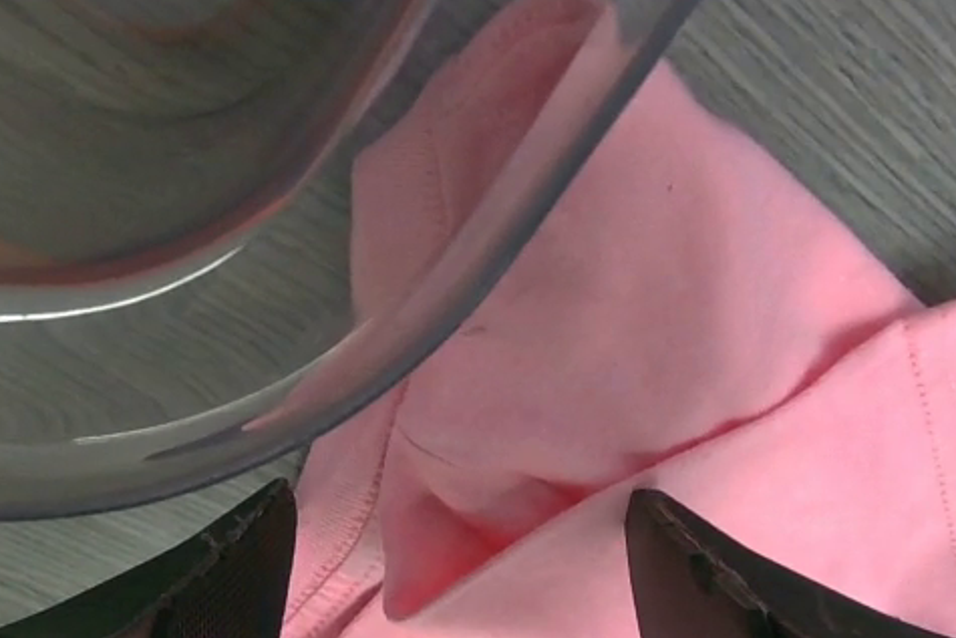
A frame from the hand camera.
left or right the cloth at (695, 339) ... right
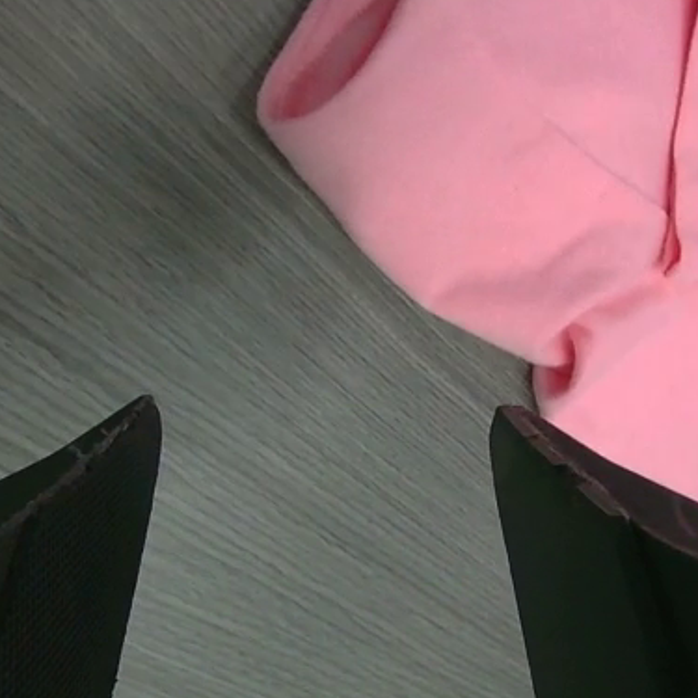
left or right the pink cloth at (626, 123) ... right
